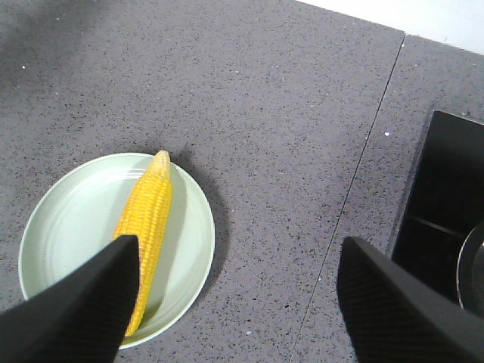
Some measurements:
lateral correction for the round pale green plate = left
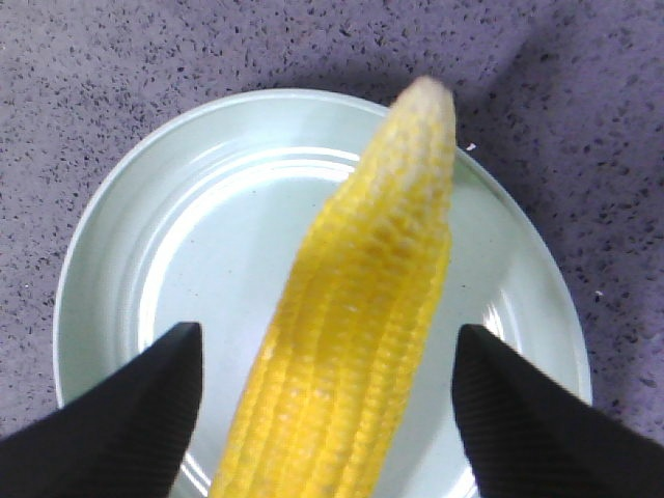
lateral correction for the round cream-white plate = left
